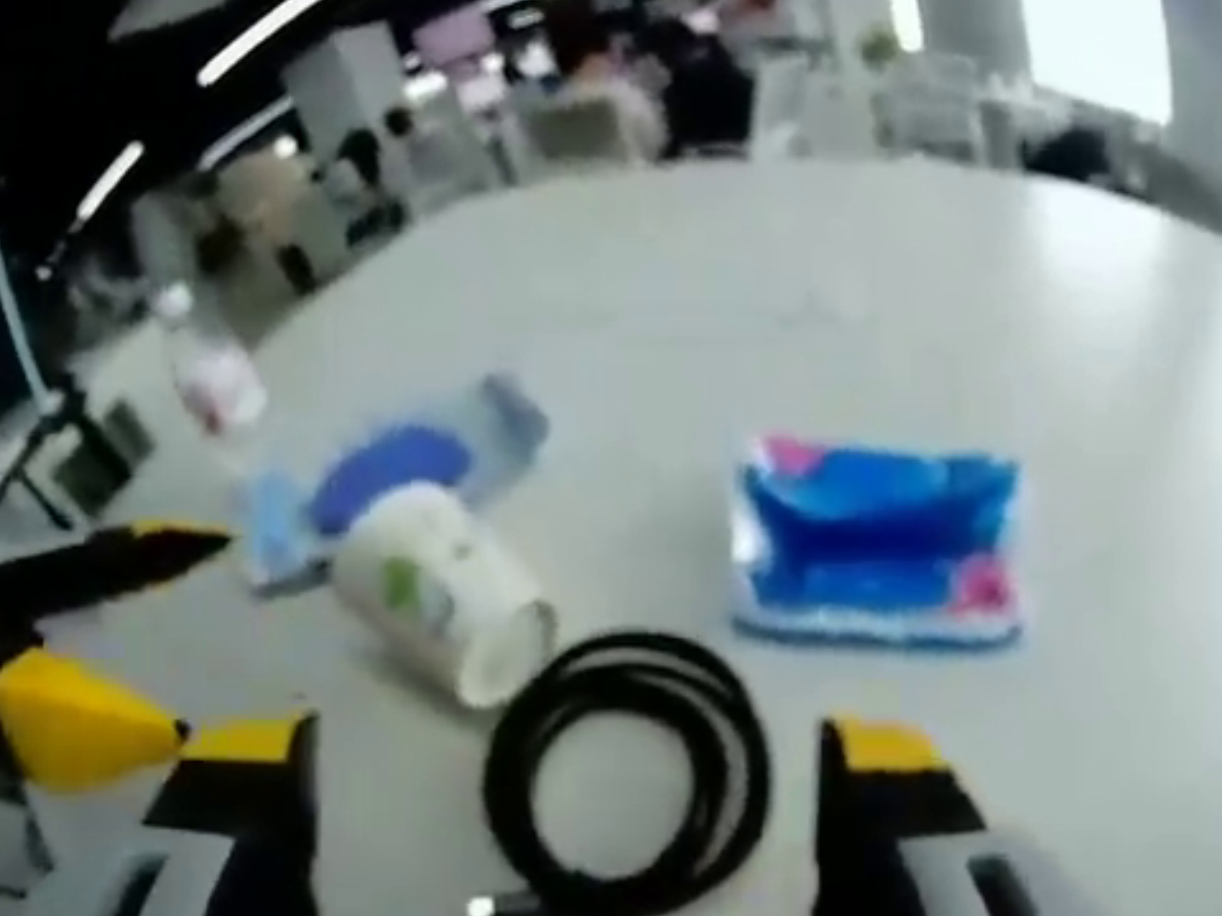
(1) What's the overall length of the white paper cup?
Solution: In real life, the white paper cup is about 9.6 cm long.
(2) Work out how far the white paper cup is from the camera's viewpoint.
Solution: From the look of it, the white paper cup is 19.7 cm from the camera.
